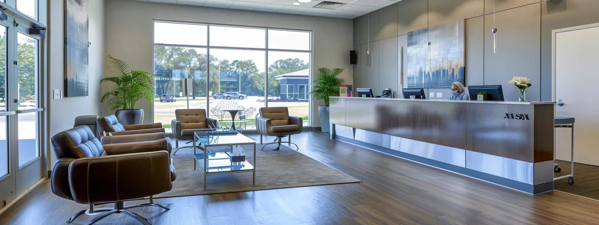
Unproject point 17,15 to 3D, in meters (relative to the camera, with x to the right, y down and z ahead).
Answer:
(-2.75, -0.94, 3.60)

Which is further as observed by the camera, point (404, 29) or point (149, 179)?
point (404, 29)

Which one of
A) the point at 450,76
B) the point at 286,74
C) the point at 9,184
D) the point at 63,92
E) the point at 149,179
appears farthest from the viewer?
the point at 286,74

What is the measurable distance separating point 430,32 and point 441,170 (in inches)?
147

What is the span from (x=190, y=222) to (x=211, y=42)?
21.9 ft

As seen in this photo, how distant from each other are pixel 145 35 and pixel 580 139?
862 cm

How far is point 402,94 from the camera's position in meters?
8.59

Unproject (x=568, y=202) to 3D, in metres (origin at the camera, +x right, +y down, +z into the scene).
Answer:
(2.66, 0.89, 3.64)

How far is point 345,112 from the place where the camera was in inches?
309

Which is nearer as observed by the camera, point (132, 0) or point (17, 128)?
point (17, 128)

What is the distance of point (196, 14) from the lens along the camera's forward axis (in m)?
8.86

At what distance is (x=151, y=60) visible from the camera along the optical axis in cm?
861

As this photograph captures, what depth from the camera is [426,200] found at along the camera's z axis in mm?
3729

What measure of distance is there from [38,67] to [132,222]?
2.51m

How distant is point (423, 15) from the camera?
26.2 feet

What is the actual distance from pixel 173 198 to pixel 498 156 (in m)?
3.71

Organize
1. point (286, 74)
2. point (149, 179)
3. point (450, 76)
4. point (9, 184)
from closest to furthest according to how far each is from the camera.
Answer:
point (149, 179)
point (9, 184)
point (450, 76)
point (286, 74)

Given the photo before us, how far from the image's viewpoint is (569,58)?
18.1 feet

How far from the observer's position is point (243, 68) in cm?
954

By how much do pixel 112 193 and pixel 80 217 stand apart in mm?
789

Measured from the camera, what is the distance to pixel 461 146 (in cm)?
487

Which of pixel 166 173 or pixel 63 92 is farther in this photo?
pixel 63 92

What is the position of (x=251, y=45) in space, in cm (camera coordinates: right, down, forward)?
(-125, -174, 952)
